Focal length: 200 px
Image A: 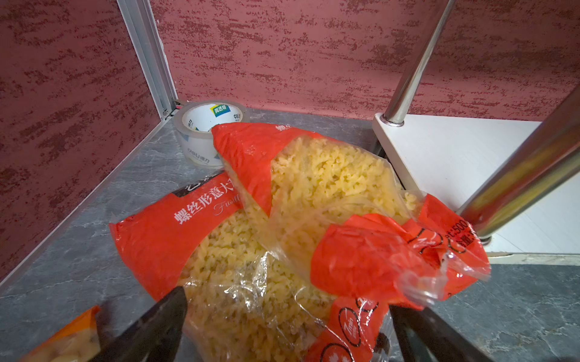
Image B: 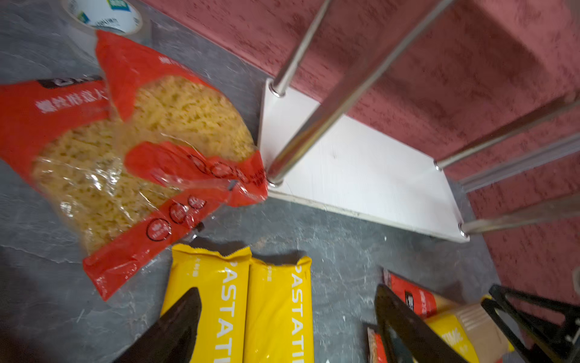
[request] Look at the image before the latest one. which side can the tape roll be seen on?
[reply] left
